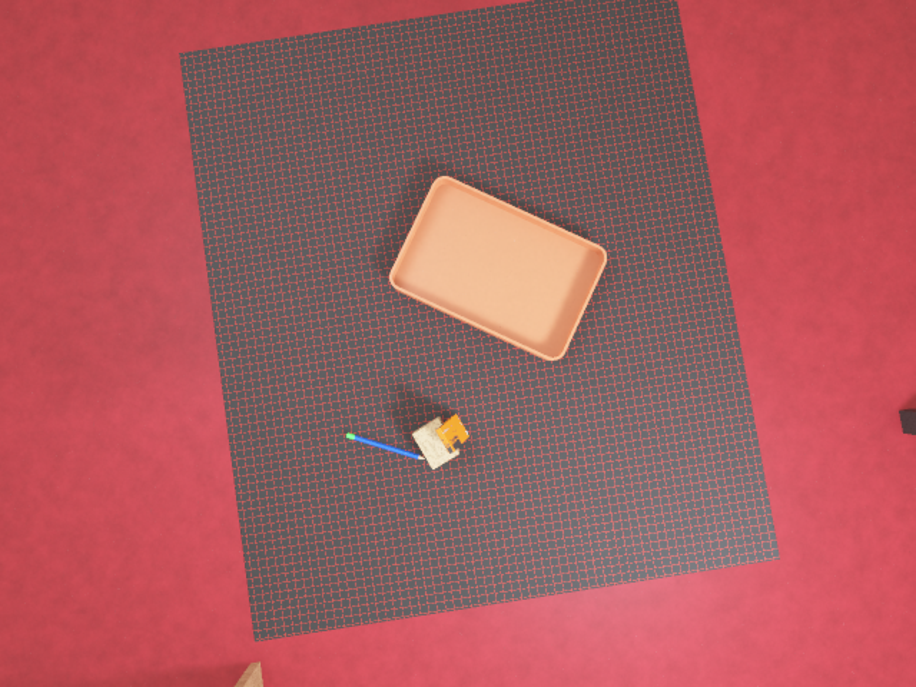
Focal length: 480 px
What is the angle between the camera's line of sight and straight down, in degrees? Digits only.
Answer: 3
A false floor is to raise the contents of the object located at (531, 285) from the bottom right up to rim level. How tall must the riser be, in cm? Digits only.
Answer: 2.3
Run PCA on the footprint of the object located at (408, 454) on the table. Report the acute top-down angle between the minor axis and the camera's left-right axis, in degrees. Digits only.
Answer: 72
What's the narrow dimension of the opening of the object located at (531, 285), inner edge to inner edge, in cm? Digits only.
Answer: 19.3
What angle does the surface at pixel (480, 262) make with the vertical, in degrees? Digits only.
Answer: 90
